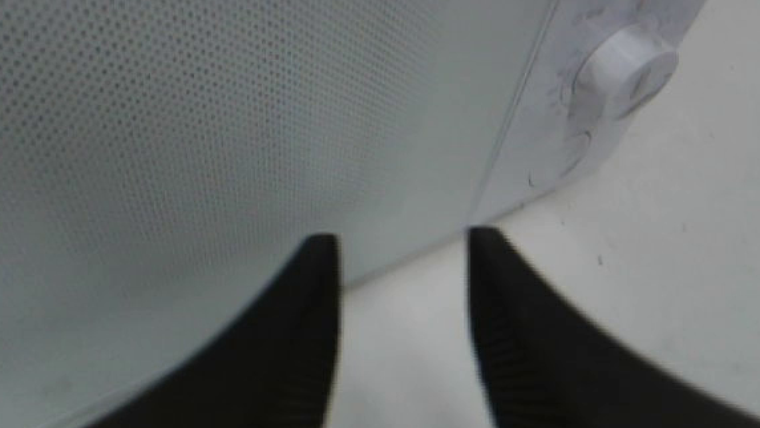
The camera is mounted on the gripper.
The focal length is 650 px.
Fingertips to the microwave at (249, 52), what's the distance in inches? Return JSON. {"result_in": 3.0}
